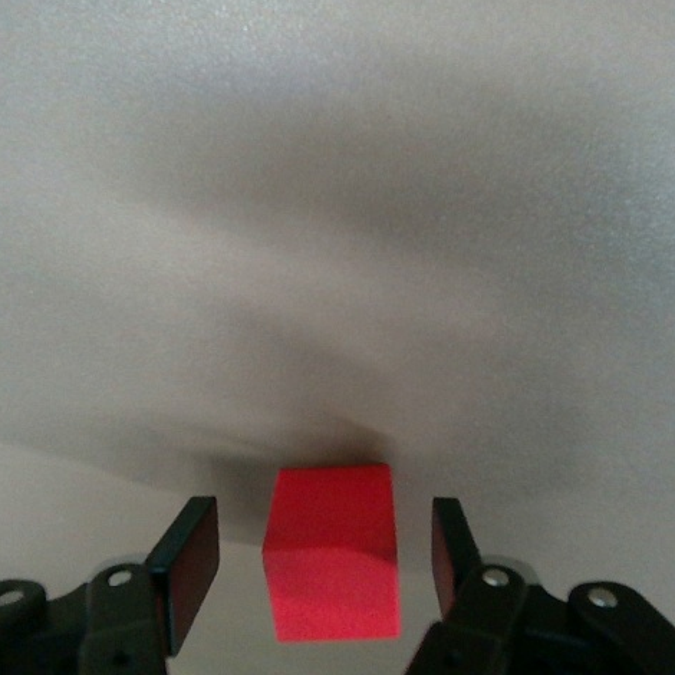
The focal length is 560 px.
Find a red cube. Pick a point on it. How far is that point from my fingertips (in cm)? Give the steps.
Where the fingertips would meet: at (324, 546), depth ~ 16.4 cm
Red cube: at (333, 550), depth ~ 13.9 cm
Ahead = object depth - fingertip depth = 13.9 - 16.4 = -2.5 cm
Right of the fingertips ~ 0.4 cm
Down from the fingertips ~ -0.9 cm
Total distance = sqrt(ahead**2 + right**2 + down**2) = sqrt((-2.5)**2 + 0.4**2 + (-0.9)**2) = 2.7 cm
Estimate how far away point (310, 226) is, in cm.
14.5
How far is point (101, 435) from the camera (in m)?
0.17
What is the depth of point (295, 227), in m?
0.14
